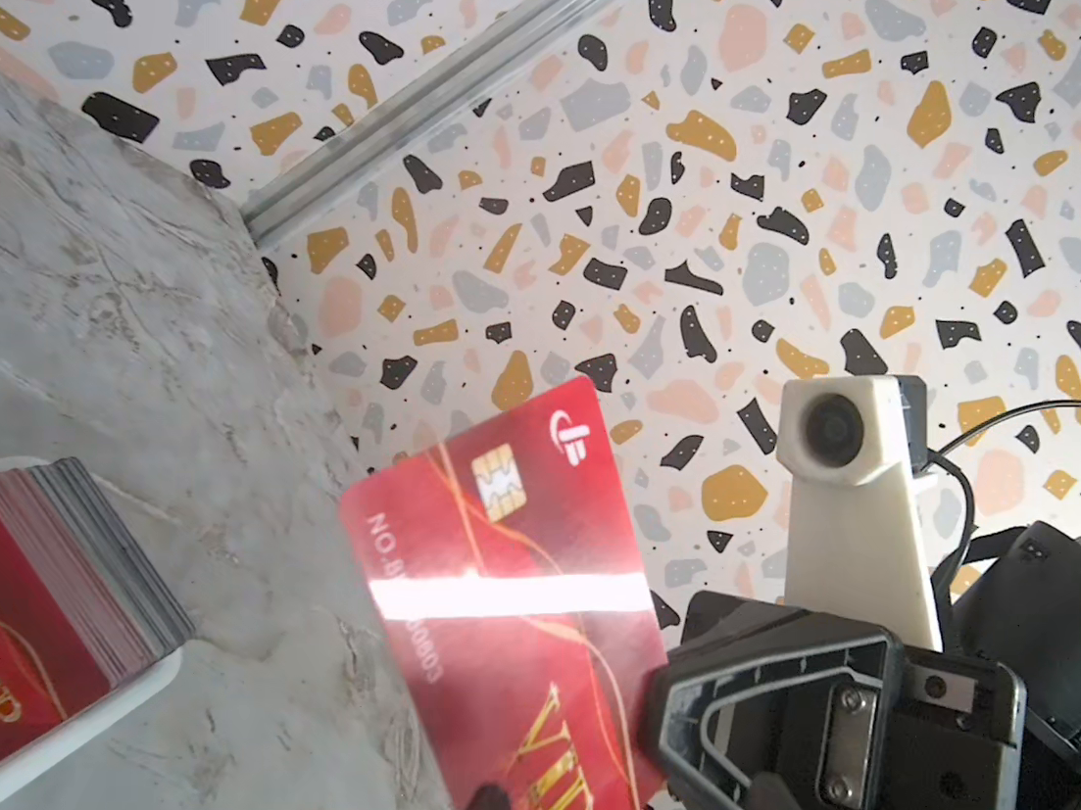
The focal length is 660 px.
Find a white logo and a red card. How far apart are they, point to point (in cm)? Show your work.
White logo: at (571, 436), depth: about 12.7 cm
Red card: at (493, 530), depth: about 11.9 cm
Offset across the image: about 2.1 cm
Depth offset = 12.7 - 11.9 = 0.8 cm
Straight-line distance = sqrt(offset across the image^2 + depth offset^2) = sqrt(2.1^2 + 0.8^2) = 2.2 cm
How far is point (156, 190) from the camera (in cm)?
52.2
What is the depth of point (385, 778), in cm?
43.0
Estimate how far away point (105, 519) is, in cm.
27.0
